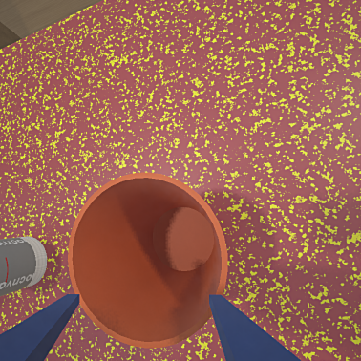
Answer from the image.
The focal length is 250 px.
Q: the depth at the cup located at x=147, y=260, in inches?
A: I'd say 8.3 inches.
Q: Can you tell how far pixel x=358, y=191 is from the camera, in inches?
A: Approximately 8.0 inches.
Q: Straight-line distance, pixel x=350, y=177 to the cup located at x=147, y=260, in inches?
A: Roughly 7.0 inches in a straight line.
